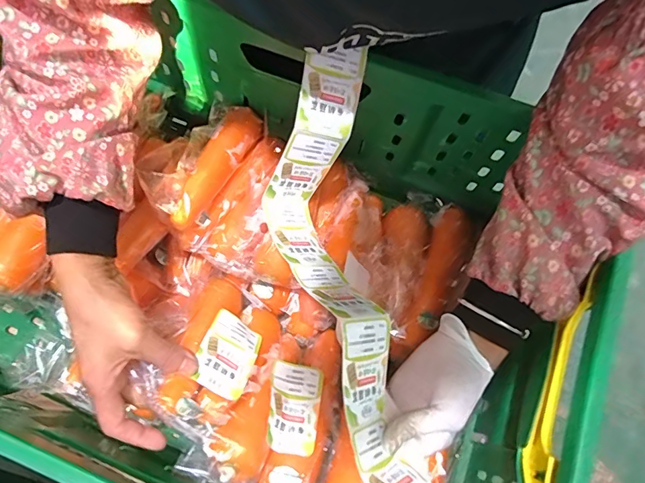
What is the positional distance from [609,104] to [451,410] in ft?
0.770

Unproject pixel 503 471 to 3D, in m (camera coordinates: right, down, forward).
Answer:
(0.156, 0.200, 0.380)

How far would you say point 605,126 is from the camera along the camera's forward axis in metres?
0.302

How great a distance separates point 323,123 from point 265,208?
9.9cm

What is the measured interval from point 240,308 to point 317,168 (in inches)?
6.11

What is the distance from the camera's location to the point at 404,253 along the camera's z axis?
503 mm

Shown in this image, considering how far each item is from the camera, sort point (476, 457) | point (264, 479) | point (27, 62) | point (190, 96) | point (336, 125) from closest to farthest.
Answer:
point (27, 62), point (264, 479), point (336, 125), point (476, 457), point (190, 96)

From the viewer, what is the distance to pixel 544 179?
34.2cm

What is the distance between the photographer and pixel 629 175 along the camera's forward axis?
0.309 m

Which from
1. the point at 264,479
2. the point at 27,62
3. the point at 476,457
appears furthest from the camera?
the point at 476,457

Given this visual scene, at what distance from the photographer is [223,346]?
38.2 centimetres

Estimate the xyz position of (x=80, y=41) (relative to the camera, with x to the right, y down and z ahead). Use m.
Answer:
(-0.167, -0.137, 0.299)

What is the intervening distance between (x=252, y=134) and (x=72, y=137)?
217 millimetres

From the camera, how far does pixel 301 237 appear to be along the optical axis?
43.2 cm

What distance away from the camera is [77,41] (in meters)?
0.298

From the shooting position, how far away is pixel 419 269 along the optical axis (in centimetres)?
48.4

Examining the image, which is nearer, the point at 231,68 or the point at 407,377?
the point at 407,377

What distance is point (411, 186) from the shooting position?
54.3 cm

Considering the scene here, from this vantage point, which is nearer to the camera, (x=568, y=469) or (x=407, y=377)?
(x=568, y=469)

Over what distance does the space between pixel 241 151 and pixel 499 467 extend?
399 mm

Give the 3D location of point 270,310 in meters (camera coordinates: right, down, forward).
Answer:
(-0.057, 0.075, 0.461)

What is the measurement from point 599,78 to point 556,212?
0.094 m

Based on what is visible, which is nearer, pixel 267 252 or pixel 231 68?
pixel 267 252
